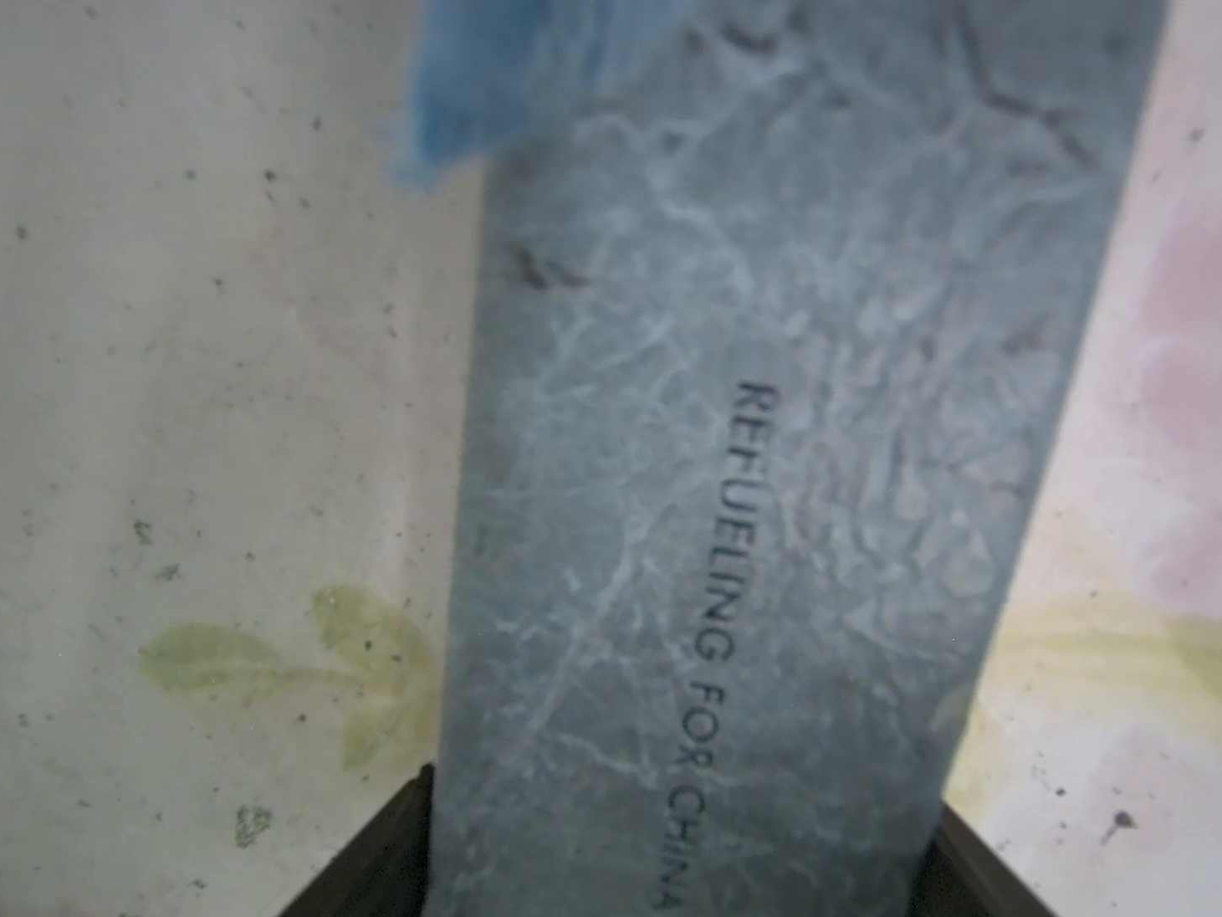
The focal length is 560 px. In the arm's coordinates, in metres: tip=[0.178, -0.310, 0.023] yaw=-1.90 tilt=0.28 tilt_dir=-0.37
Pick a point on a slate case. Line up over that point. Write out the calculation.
Slate case: at (736, 521)
Where the gripper would land: (661, 809)
Gap right in the image ≈ 0.009 m
Gap up in the image ≈ 0.052 m
Image right, in the arm's axes = (cos(yaw), sin(yaw)) = (cos(-1.90), sin(-1.90)) = (-0.323, -0.946)
Image up, in the arm's axes = (-sin(yaw), cos(yaw)) = (0.946, -0.323)
Move = gap right * image right + gap up * image up = 0.009 * (-0.323, -0.946) + 0.052 * (0.946, -0.323) = (0.046, -0.025) m
Target = tip + move = (0.178, -0.310) + (0.046, -0.025) = (0.224, -0.335) m
Length of the move = sqrt(0.046^2 + (-0.025)^2) = 0.052 m
Lined up already (within 0.02 m)? 0.052 >= 0.02, so no
